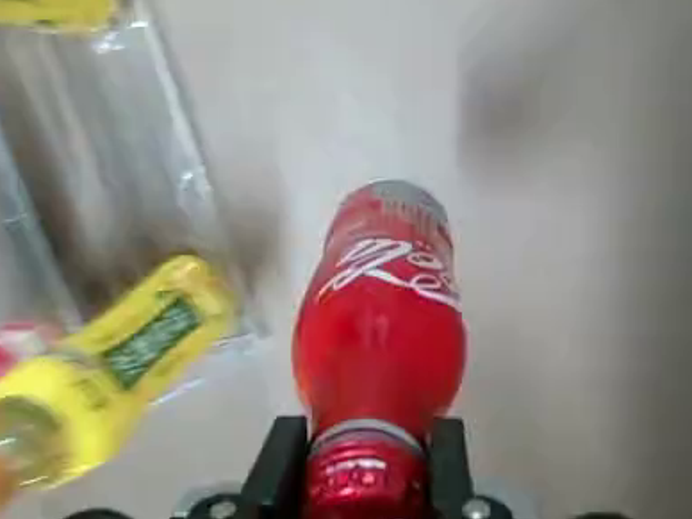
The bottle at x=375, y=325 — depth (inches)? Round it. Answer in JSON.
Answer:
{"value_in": 7}
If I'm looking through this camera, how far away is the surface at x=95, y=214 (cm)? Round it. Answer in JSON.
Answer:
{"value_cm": 50}
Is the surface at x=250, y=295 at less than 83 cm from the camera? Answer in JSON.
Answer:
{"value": true}
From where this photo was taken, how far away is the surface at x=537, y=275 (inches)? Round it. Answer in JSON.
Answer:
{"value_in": 17}
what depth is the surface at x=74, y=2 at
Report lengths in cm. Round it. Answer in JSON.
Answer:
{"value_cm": 40}
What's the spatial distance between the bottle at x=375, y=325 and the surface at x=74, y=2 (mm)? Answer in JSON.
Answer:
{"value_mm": 313}
